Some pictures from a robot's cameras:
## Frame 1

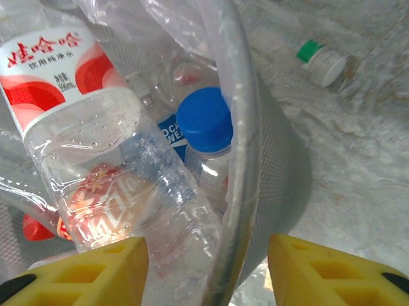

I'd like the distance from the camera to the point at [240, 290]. around 349 mm
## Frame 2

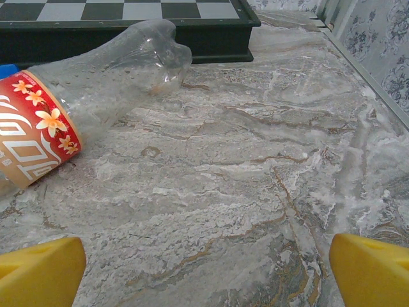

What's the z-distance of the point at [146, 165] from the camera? around 187 mm
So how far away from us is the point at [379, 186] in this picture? around 187 mm
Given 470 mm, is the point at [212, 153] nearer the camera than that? yes
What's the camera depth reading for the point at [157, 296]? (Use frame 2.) around 134 mm
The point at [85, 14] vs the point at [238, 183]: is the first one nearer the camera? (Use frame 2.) no
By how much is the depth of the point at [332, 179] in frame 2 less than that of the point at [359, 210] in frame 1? 100 mm
